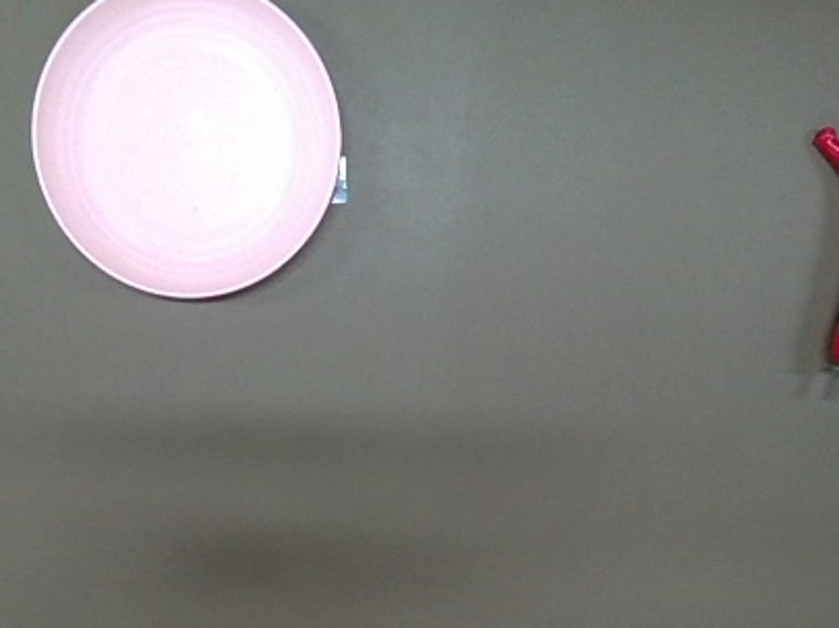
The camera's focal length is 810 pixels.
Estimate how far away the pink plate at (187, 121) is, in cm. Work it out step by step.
Real size ≈ 19.9 cm
Edge pixels: (34, 135), (340, 135)
Apparent size = 340 - 34 = 306 px
Depth = focal length * real size / apparent size = 810 * 19.9 / 306 = 52.7 cm
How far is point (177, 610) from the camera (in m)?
0.601
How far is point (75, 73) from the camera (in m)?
0.517
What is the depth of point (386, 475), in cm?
57.6
